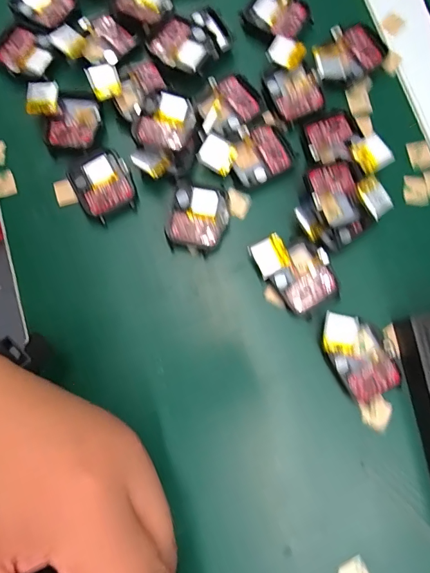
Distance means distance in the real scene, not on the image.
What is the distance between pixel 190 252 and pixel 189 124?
0.08 metres

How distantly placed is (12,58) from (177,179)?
0.15 m

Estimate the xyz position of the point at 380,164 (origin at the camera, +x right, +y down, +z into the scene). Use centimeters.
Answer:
(10.8, -8.0, 25.8)

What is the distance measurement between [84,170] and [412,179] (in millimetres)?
224

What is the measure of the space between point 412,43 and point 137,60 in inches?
7.86

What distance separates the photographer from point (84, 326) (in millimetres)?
258

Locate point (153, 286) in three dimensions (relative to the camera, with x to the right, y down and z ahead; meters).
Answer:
(-0.041, 0.000, 0.264)

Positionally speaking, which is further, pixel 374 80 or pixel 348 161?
pixel 374 80

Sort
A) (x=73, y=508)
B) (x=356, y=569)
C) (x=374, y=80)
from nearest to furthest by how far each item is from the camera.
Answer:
(x=73, y=508) → (x=356, y=569) → (x=374, y=80)

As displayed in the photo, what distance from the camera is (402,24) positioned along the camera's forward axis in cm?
29.1

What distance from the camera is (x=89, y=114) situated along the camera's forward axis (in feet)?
0.89

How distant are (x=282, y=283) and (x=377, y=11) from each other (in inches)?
8.85

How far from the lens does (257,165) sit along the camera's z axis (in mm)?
267

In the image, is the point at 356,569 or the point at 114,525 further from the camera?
the point at 356,569

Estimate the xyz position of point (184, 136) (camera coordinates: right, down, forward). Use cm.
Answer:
(-2.0, -10.0, 26.3)

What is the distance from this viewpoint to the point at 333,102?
277 millimetres

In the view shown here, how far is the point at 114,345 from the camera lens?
0.862 ft

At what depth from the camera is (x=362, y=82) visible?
0.28 metres

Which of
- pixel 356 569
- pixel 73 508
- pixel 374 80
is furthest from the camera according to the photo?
pixel 374 80

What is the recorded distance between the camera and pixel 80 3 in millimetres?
289

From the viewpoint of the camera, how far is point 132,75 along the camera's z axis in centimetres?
27.6

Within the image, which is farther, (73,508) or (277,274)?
(277,274)
